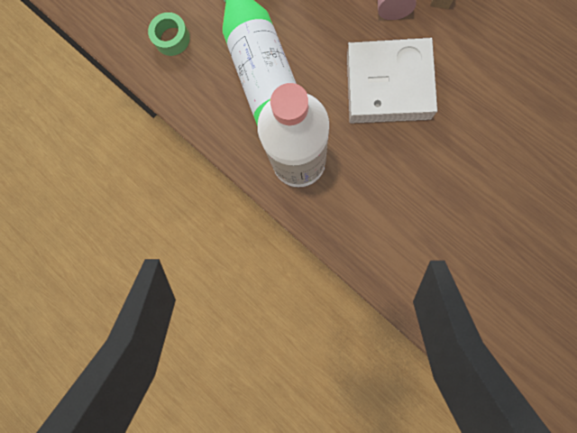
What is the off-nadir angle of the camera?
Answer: 8°
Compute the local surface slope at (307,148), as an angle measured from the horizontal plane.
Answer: 59°
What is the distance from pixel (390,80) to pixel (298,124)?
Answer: 19 centimetres
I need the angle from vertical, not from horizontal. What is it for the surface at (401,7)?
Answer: 0°
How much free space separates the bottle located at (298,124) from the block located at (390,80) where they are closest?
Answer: 5 centimetres
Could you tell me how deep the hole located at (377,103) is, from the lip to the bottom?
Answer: 1 centimetre
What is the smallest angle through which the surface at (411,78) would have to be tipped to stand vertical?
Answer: 90°
